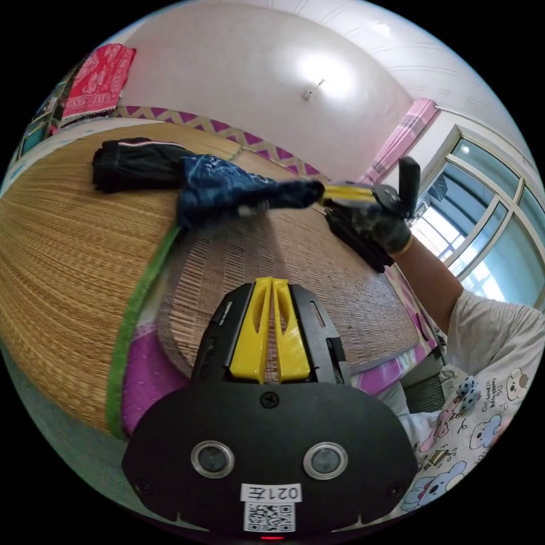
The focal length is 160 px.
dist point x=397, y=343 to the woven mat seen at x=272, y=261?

About 58.4 centimetres apart.

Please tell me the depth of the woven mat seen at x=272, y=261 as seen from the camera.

I'd estimate 39.8 centimetres.

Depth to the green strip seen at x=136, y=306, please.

The depth is 16.4 centimetres.

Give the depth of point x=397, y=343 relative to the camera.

49.1 centimetres, roughly.

